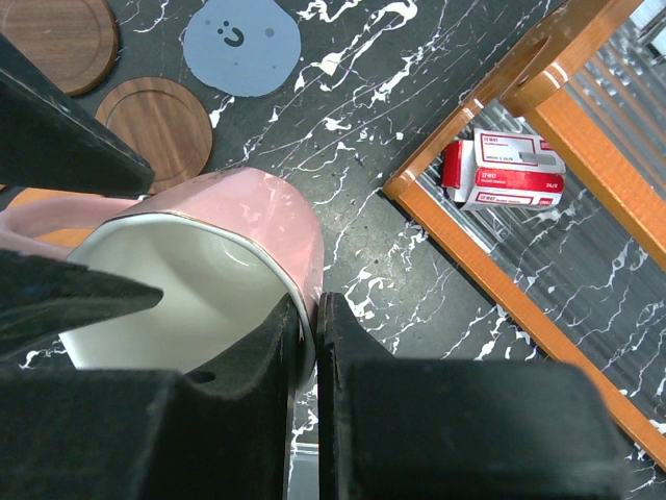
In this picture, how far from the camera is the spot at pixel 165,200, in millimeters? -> ~126 millimeters
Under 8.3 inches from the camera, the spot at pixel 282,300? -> yes
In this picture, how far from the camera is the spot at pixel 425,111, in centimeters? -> ~33.6 centimeters
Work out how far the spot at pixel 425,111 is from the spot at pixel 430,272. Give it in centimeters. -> ~13.3 centimeters
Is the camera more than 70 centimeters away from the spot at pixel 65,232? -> no
